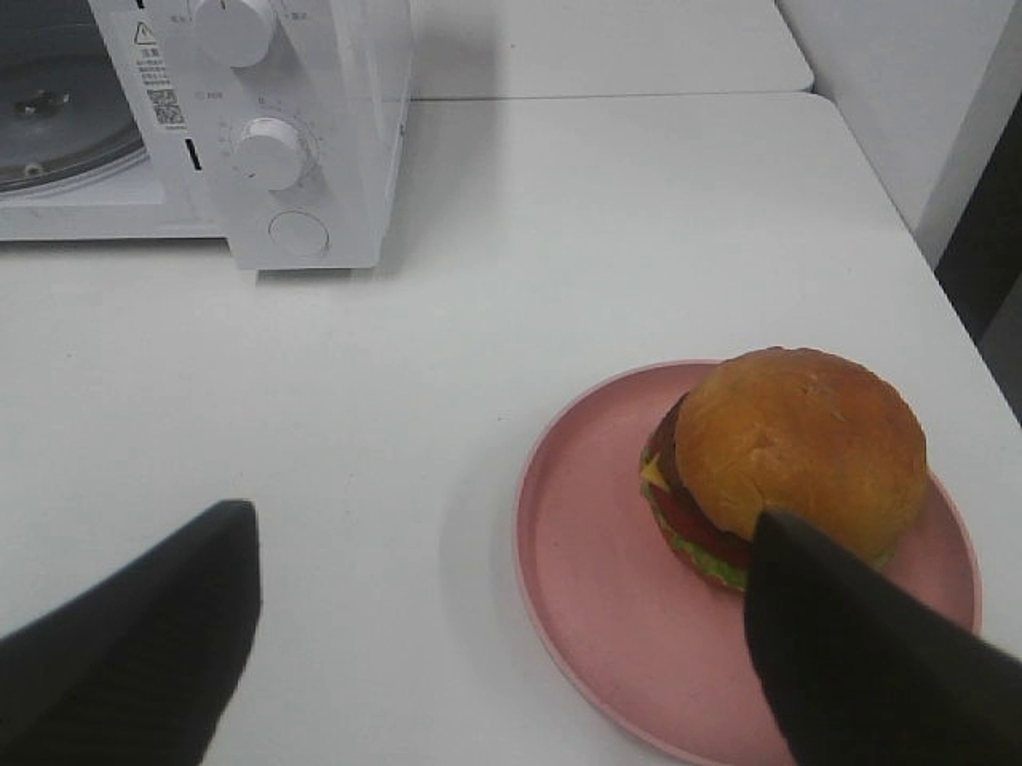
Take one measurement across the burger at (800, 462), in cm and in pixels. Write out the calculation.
True size ~ 11.9 cm
Endpoints: (644, 491), (925, 439)
Apparent size = sqrt((925 - 644)**2 + (491 - 439)**2) = 286 px
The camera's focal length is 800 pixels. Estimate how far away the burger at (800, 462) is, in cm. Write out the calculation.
Distance from the camera = focal length * true size / apparent size = 800 * 11.9 / 286 = 33.3 cm
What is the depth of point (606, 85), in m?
0.702
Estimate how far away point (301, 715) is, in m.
0.335
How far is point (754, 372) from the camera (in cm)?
34.4
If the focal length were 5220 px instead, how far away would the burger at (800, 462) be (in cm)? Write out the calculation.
Distance from the camera = focal length * true size / apparent size = 5220 * 11.9 / 286 = 217.2 cm
